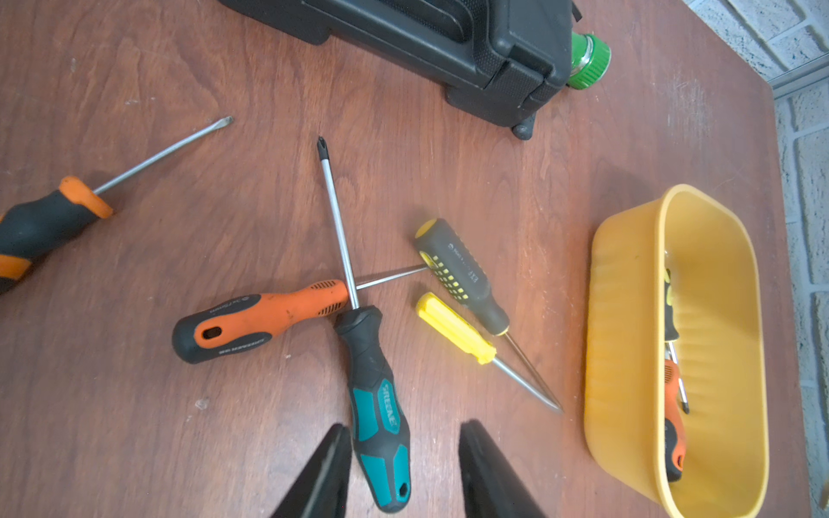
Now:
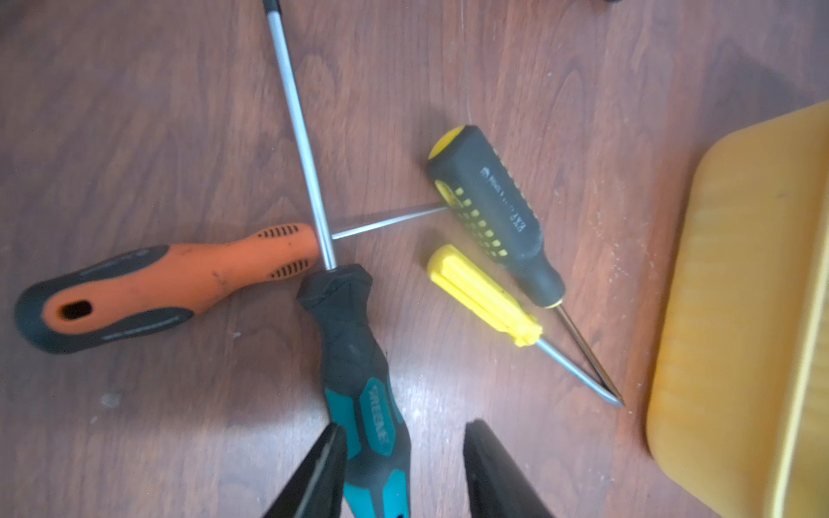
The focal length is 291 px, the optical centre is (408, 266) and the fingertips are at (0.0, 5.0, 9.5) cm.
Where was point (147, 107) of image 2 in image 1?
[243, 210]
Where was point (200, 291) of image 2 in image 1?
[279, 322]
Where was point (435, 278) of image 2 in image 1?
[421, 315]
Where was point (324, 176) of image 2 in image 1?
[349, 249]
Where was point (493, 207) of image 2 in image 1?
[457, 267]
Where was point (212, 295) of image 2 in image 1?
[284, 325]
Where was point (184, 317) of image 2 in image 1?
[266, 340]
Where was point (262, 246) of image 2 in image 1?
[314, 294]
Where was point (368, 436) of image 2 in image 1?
[382, 419]
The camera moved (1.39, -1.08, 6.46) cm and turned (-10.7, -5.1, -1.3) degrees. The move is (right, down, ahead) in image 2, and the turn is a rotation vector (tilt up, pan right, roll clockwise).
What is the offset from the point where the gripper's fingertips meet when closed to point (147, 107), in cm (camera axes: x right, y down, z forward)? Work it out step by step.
Same point in image 1: (243, 210)
Lens distortion: small
Corrected for the turn = (243, 210) rotated by (10.7, 5.1, 1.3) degrees = (270, 151)
Parallax in x = 270 − 147 = 123 px
Pixels from centre = 270 − 408 = -138 px
Depth = (focal length × move right − pixels from centre × move ahead) / parallax = (291 × 1.39 − (-138) × 6.46) / 123 = (404.49 − (-891.48)) / 123 = 1295.97 / 123 = 10.5 cm
Right of the camera ≈ -9.4 cm
Down from the camera ≈ -5.4 cm
From the fingertips = (right, down, depth) − fingertips = (-9.4, -5.4, 10.5) − (0.0, 5.0, 9.5) = (-9.4, -10.4, 1.0) cm
Between the fingers? no
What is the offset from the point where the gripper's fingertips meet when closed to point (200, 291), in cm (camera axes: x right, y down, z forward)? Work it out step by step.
Same point in image 1: (279, 322)
Lens distortion: small
Corrected for the turn = (279, 322) rotated by (10.7, 5.1, 1.3) degrees = (310, 264)
Parallax in x = 310 − 200 = 110 px
Pixels from centre = 310 − 408 = -98 px
Depth = (focal length × move right − pixels from centre × move ahead) / parallax = (291 × 1.39 − (-98) × 6.46) / 110 = (404.49 − (-633.08)) / 110 = 1037.57 / 110 = 9.4 cm
Right of the camera = (x − centre x) × depth / focal length = (200 − 408) × 9.4 / 291 = -6.7 cm
Down from the camera = (y − centre y) × depth / focal length = (291 − 266) × 9.4 / 291 = 0.8 cm
From the fingertips = (right, down, depth) − fingertips = (-6.7, 0.8, 9.4) − (0.0, 5.0, 9.5) = (-6.7, -4.2, -0.1) cm
Between the fingers? no
